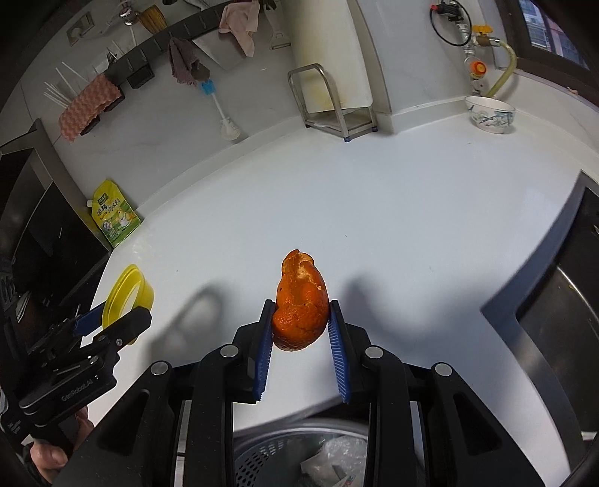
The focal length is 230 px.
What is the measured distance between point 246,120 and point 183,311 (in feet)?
1.598

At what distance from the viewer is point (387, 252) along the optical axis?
202 mm

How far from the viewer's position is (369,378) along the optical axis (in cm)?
6.7

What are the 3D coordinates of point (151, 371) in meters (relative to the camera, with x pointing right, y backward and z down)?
(-0.051, -0.060, 0.040)

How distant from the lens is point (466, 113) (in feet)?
1.212

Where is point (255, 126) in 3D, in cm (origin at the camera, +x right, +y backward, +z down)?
(-11.7, -52.2, -33.5)

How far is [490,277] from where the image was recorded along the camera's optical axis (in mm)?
144

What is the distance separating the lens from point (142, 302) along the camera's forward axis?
14.3cm

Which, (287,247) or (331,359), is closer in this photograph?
(331,359)

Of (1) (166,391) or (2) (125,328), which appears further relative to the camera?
(2) (125,328)

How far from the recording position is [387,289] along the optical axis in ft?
0.582

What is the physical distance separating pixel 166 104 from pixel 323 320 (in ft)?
1.969

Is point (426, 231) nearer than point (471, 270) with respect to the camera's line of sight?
No

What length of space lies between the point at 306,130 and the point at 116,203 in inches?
22.01

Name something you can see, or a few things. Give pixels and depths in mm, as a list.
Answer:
- orange peel [300,304]: 105 mm
- perforated metal bin [277,453]: 116 mm
- lid [125,290]: 176 mm

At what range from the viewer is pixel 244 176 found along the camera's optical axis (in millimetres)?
443

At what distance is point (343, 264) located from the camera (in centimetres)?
21.0

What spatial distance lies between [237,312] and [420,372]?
7.06 inches
